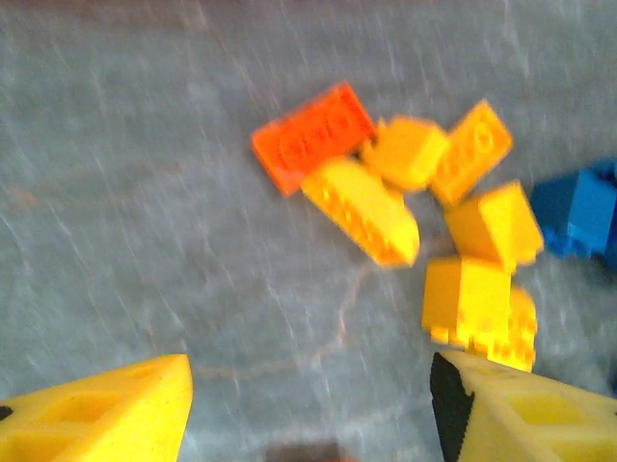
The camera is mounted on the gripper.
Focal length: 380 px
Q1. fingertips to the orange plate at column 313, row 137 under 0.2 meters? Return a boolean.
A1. true

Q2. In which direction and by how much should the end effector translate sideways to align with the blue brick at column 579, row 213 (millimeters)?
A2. 160 millimeters to the right

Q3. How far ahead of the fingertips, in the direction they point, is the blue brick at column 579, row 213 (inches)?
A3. roughly 5.4 inches

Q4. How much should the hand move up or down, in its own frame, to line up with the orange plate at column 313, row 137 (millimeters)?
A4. 29 millimeters up

